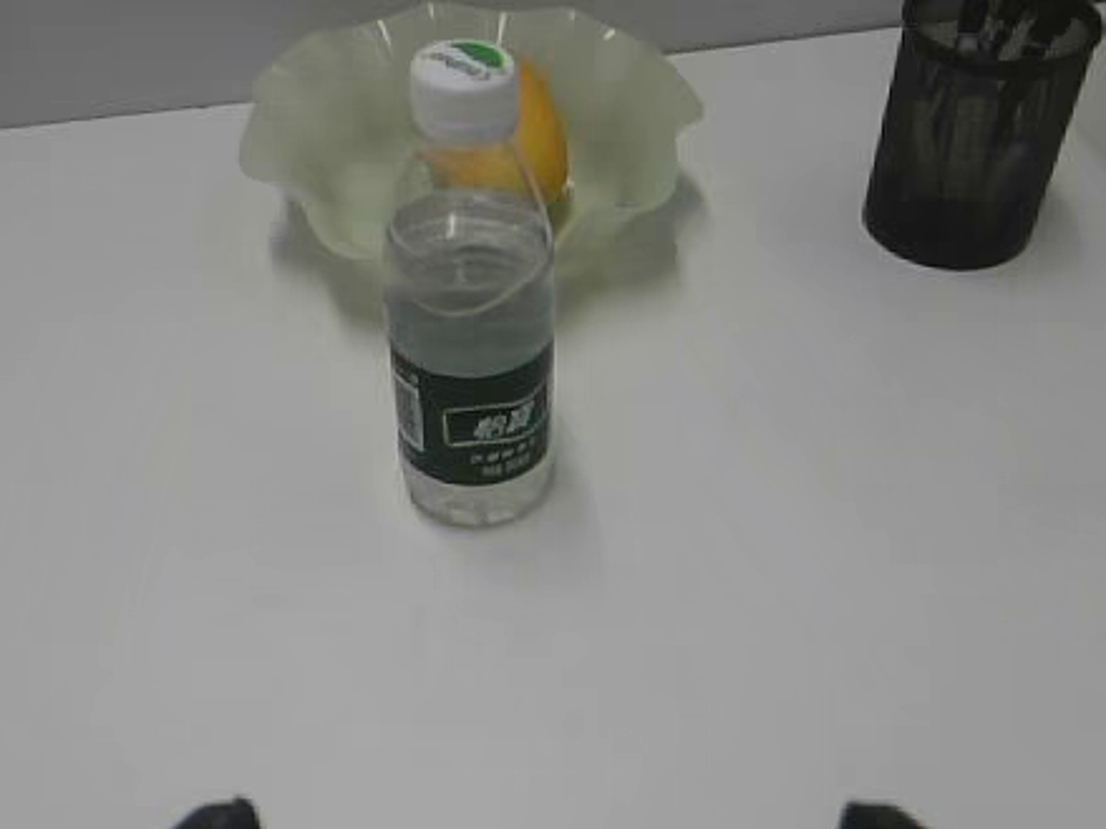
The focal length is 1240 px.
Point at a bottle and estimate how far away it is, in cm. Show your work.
Pixel: (467, 238)
Edge pixels: (386, 283), (553, 283)
Span in the image = 553 − 386 = 167 px
Physical span ≈ 5.5 cm
Depth = focal length × physical span / span in the image = 1240 × 5.5 / 167 = 40.8 cm
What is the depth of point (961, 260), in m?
0.568
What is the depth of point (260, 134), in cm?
56.2
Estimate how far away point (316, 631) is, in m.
0.441
